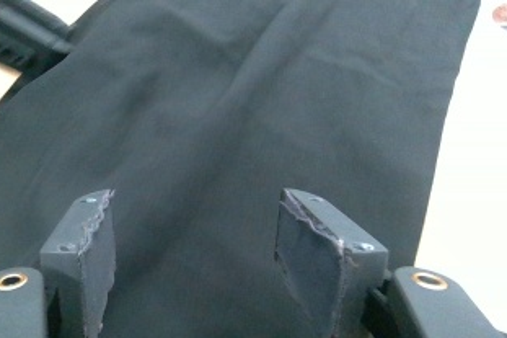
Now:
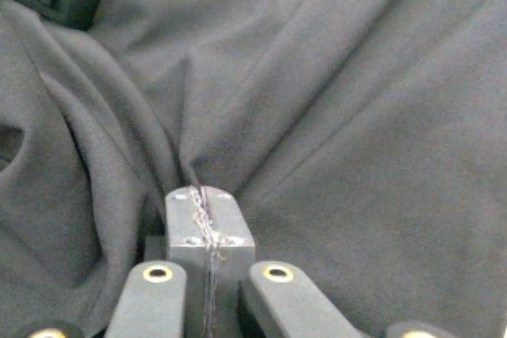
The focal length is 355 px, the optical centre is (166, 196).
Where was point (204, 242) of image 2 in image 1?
moved
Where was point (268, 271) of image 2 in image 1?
on the gripper
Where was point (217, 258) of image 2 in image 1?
moved
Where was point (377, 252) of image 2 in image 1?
out of view
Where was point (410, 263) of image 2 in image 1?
out of view
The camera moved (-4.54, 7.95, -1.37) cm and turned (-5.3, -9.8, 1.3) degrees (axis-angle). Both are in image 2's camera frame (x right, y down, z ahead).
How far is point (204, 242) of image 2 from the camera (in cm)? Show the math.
In image 1: it moved, so can't triangulate
Depth by eye ≈ 8.0 cm
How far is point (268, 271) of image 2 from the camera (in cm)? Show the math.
In image 1: it moves with the camera, so can't triangulate
Depth by eye ≈ 7.4 cm
